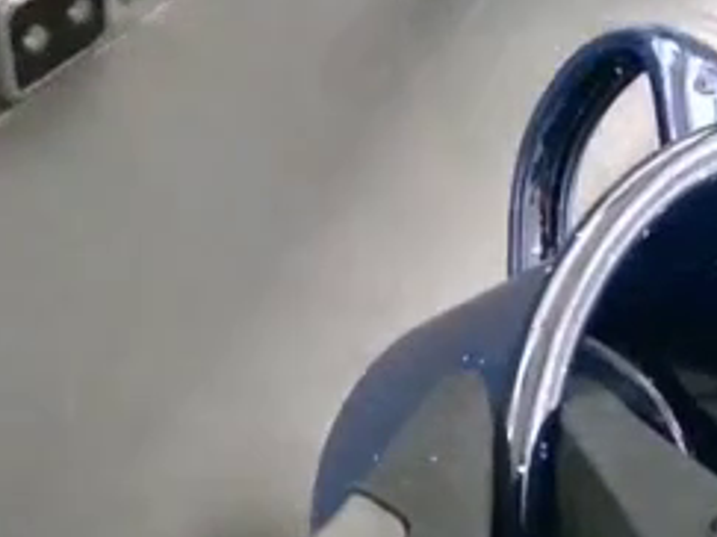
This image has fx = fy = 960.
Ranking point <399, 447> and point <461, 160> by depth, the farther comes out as point <461, 160>.
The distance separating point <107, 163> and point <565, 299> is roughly 24.4 cm.
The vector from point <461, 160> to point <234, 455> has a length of 14.1 cm.
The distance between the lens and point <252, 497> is 28.5 cm.
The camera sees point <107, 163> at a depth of 31.5 cm.
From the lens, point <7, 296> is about 28.8 cm away.
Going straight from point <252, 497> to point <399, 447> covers 21.0 cm.
